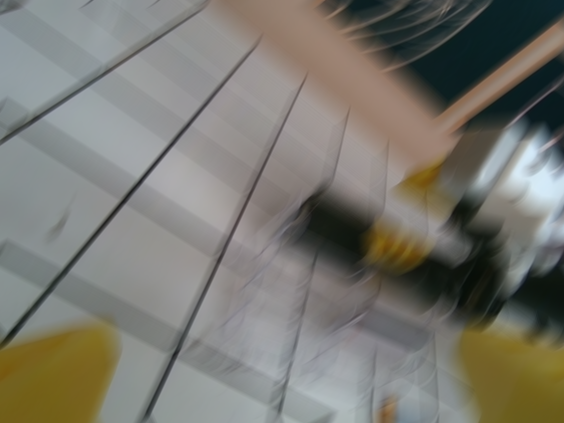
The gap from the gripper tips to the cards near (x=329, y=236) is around 202 mm.
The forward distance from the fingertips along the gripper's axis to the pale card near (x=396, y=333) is 174 mm.
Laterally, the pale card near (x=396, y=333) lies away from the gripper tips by 106 mm right.
